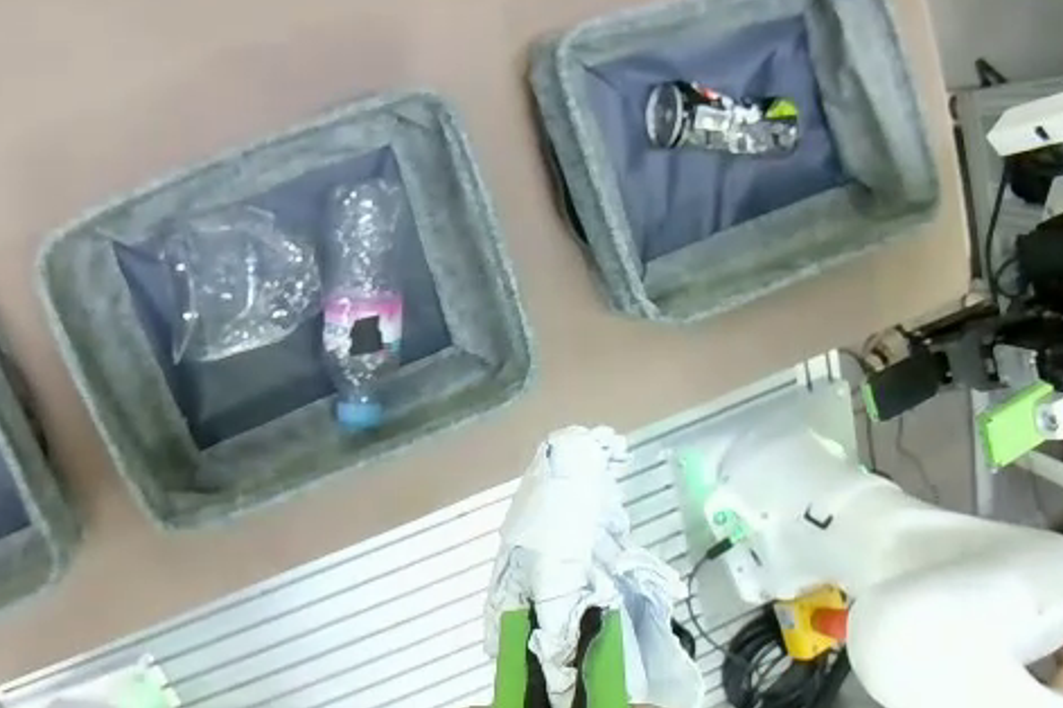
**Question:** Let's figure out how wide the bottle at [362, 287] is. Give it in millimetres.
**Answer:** 53 mm

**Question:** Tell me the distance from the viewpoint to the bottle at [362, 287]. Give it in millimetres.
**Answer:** 523 mm

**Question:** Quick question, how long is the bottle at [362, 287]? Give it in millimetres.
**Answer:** 172 mm

